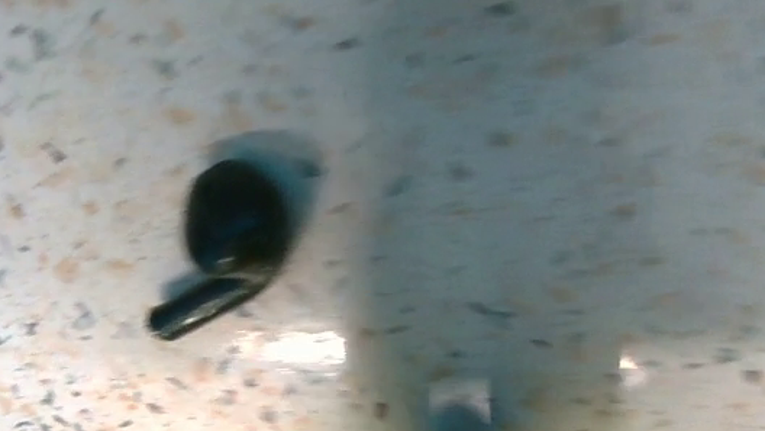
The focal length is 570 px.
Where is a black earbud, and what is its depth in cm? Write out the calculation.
Location: (238, 221)
Edges: (186, 244), (275, 274)
Size in pixels = √((275 − 186)² + (274 − 244)²) = 94 px
Actual size ≈ 1.3 cm
Distance = focal length × actual size / size in pixels = 570 × 1.3 / 94 = 7.9 cm
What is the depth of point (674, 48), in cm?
7.2
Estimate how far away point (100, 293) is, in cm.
9.1
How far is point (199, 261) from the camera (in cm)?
7.6
